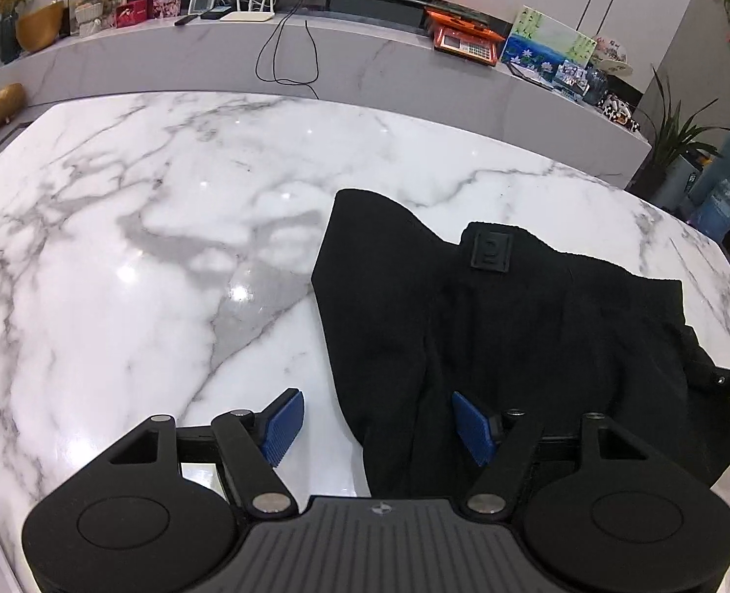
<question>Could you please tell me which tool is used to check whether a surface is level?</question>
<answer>A spirit level</answer>
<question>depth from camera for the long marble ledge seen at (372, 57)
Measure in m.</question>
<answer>1.092m</answer>
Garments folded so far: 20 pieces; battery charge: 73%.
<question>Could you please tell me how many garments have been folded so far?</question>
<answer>So far, 20 pieces have been folded.</answer>
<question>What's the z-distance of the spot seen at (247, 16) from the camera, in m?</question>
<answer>1.014m</answer>
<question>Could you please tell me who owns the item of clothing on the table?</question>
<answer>Sorry, the photo can't show that.</answer>
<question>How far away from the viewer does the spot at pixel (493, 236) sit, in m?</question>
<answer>0.172m</answer>
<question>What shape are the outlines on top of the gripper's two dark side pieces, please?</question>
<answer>Oval</answer>
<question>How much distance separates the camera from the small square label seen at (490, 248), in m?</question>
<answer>0.172m</answer>
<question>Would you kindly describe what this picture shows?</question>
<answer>A gripper with blue-tipped fingers is in front of a black garment lying on a white marble-patterned table, with assorted items and a plant in the background.</answer>
